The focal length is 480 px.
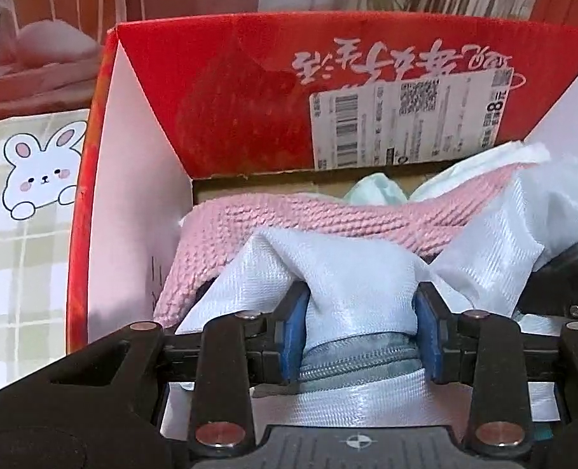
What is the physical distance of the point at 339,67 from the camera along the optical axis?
0.24 m

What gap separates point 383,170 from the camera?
31.1 centimetres

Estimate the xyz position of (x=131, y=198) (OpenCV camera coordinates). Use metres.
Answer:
(-0.066, -0.013, 0.189)

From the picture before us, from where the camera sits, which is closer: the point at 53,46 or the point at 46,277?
the point at 46,277

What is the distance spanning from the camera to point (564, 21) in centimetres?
41.1

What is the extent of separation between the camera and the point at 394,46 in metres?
0.23

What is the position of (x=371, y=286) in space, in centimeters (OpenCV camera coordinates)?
(2.4, 1.5, 13.5)

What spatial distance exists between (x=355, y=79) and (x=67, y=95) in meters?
0.34

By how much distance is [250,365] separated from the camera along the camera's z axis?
0.10 meters

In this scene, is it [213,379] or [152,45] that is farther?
[152,45]

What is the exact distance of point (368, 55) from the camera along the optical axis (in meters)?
0.23

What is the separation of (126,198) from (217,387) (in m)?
0.13

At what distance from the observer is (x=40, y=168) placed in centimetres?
31.3

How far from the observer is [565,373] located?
0.08 meters

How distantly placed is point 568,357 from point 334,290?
6.8 centimetres

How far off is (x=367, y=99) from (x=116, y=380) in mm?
221

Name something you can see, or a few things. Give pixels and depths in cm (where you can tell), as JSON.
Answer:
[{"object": "red cardboard box", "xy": [496, 57], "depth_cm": 24.3}, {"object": "pink knitted cloth", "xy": [318, 222]}, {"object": "grey zipper", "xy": [360, 361], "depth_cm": 12.8}]

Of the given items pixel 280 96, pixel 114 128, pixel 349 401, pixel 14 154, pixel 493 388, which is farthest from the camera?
pixel 14 154
